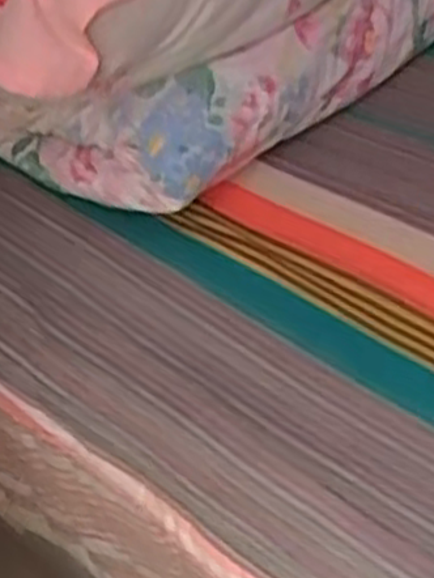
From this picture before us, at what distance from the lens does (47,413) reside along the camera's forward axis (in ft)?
2.78

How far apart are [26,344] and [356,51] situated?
450 mm

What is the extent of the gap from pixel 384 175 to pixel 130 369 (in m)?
0.33

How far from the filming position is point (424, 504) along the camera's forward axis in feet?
2.29

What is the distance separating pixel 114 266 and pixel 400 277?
0.26 m

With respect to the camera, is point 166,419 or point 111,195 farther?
point 111,195

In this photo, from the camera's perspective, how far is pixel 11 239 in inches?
36.30

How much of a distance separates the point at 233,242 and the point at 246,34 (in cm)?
19.5

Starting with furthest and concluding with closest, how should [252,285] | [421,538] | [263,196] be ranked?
[263,196]
[252,285]
[421,538]

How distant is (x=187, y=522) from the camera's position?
2.571 ft

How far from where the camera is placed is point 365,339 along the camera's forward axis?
800 mm

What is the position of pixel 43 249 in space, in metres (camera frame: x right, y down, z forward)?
(-0.166, -0.038, 0.910)

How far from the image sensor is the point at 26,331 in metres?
0.86

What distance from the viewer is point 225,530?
29.67 inches

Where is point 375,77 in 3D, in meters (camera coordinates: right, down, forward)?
(0.169, -0.225, 1.011)

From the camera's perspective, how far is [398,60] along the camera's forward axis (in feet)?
3.40

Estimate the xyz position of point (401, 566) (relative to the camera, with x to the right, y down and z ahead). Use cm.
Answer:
(13.2, 19.8, 67.3)

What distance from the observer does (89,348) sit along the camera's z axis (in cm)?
84.1

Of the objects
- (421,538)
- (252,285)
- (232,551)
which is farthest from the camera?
(252,285)

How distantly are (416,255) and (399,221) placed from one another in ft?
0.15

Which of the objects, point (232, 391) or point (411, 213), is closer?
point (232, 391)

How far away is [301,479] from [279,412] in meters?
0.06

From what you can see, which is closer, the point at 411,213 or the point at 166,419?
the point at 166,419
